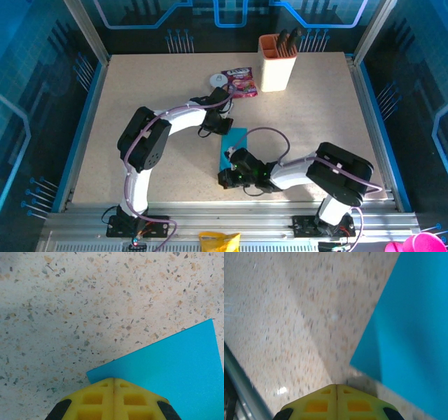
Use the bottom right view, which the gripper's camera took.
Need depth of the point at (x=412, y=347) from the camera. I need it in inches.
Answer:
2.7 inches
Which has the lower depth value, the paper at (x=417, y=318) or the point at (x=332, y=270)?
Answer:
The paper at (x=417, y=318)
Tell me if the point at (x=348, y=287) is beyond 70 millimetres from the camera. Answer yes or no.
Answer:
Yes
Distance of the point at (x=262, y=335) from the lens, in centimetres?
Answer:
17.0 centimetres
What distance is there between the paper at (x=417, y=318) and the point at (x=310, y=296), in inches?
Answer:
3.1 inches
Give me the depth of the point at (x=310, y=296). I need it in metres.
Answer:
0.117 metres
